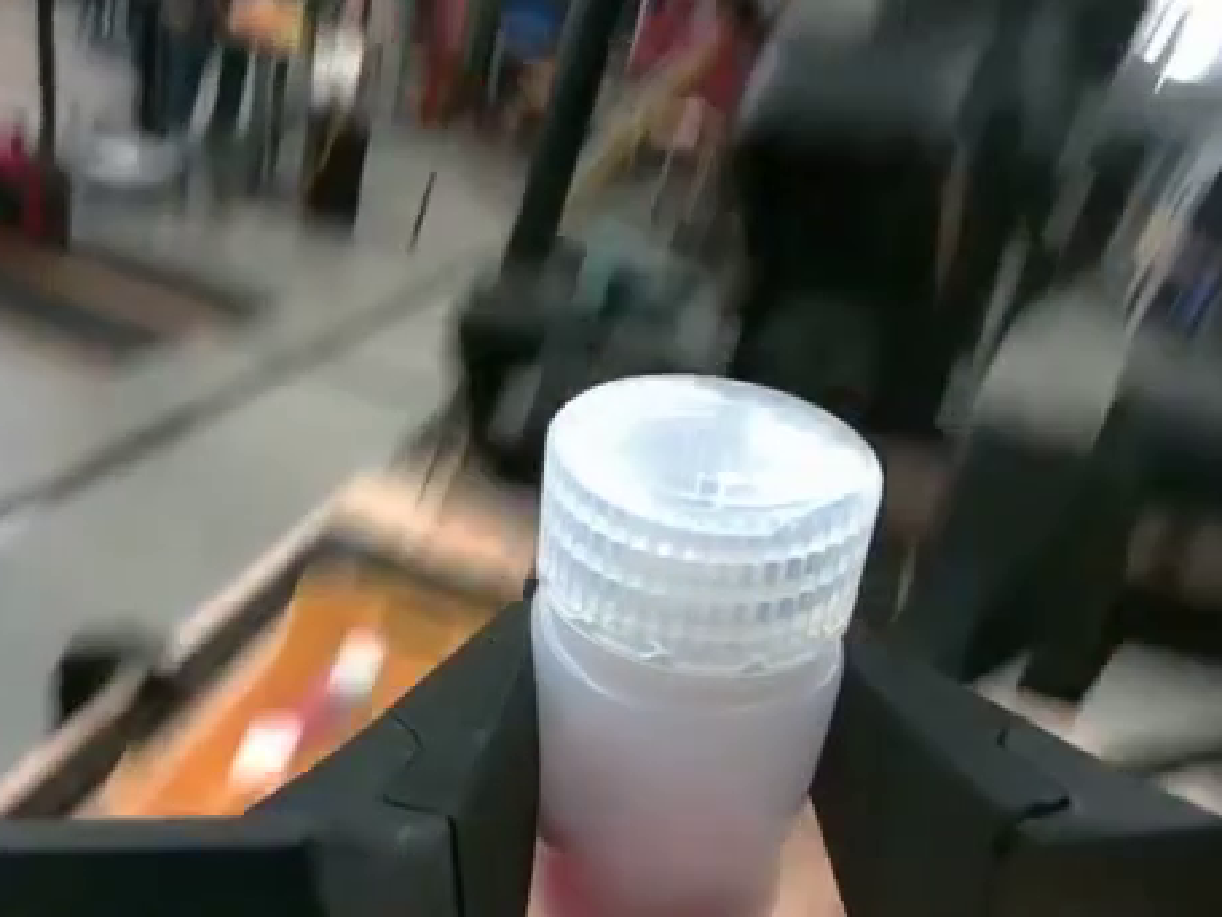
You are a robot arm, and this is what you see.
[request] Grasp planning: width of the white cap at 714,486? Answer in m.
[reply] About 0.029 m.
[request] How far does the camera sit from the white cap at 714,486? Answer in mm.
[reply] About 73 mm.
